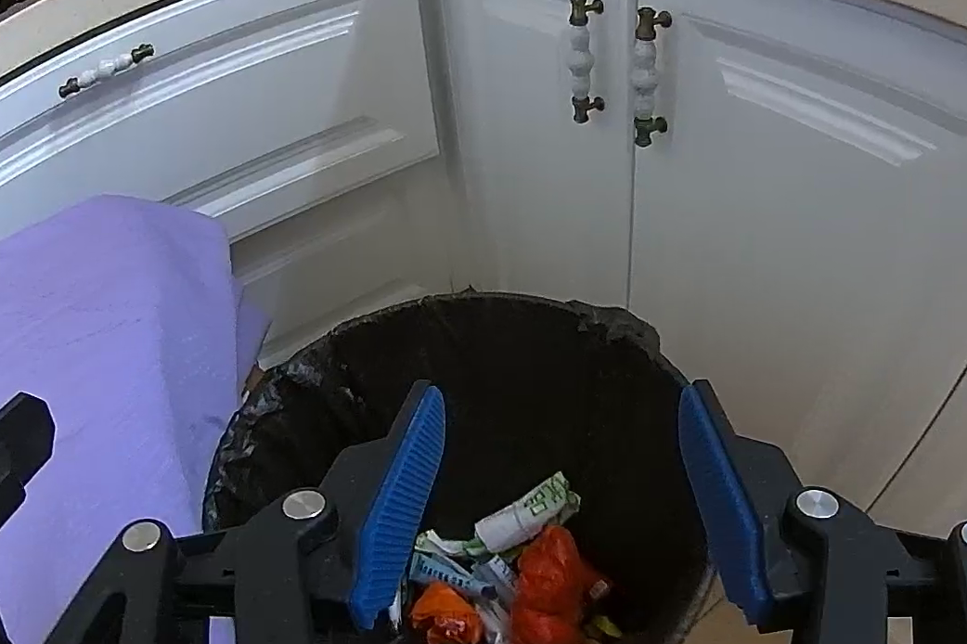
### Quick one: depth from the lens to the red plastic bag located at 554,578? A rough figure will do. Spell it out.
thirty-two centimetres

